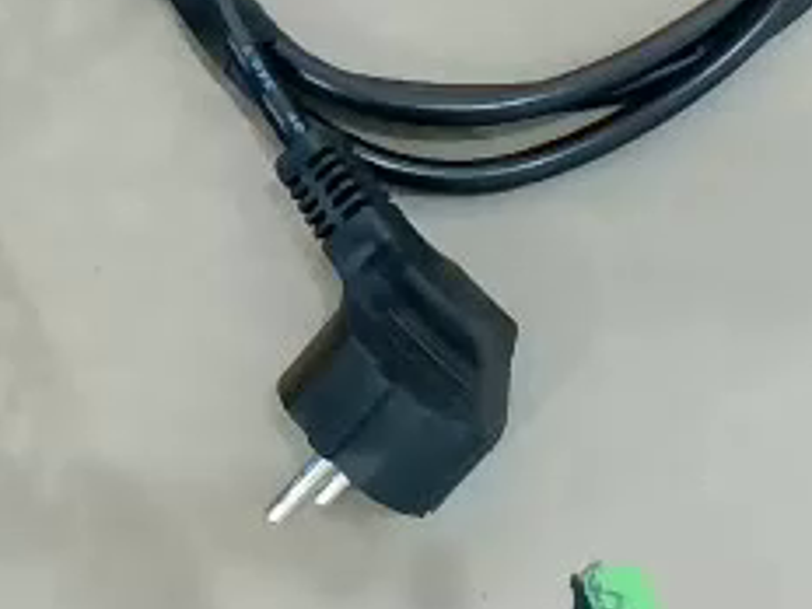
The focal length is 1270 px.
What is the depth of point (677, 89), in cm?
23.4
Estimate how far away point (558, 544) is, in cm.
23.3
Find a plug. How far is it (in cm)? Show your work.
Pixel: (397, 397)
Edges: (323, 329), (516, 333)
Size in pixels = sqrt((516 - 323)**2 + (333 - 329)**2) = 193 px
Actual size ~ 3.4 cm
Depth = focal length * actual size / size in pixels = 1270 * 3.4 / 193 = 22.4 cm
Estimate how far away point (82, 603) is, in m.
0.243
